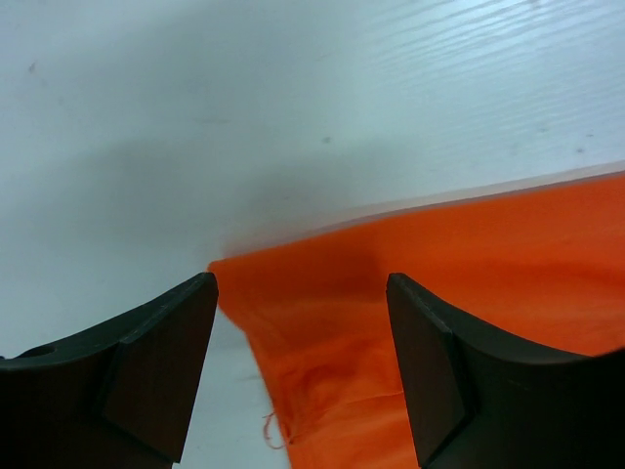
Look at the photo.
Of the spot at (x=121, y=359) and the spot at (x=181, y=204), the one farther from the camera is the spot at (x=181, y=204).
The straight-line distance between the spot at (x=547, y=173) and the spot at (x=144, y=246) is 18.5 centimetres.
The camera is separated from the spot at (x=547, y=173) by 15.5 centimetres.
